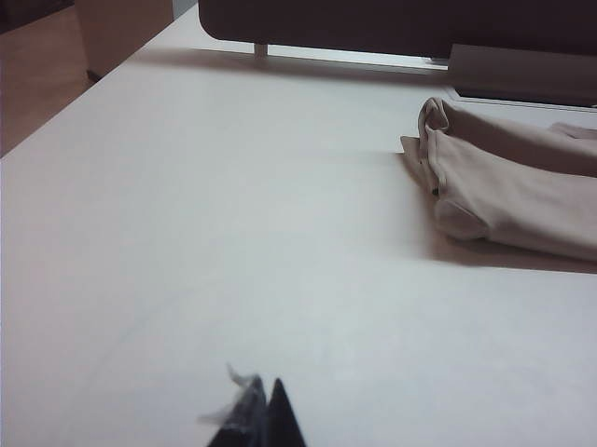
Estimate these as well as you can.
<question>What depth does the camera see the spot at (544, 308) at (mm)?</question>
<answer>295mm.</answer>
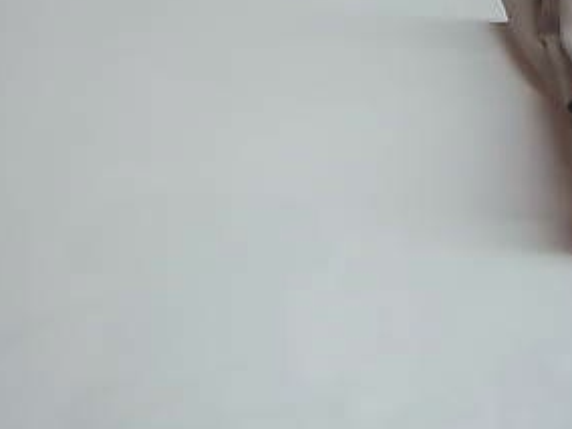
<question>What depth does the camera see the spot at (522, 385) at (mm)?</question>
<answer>280mm.</answer>
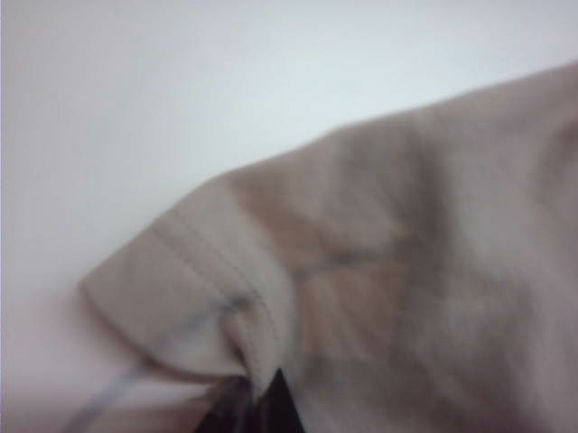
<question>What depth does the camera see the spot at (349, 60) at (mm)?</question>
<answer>122mm.</answer>
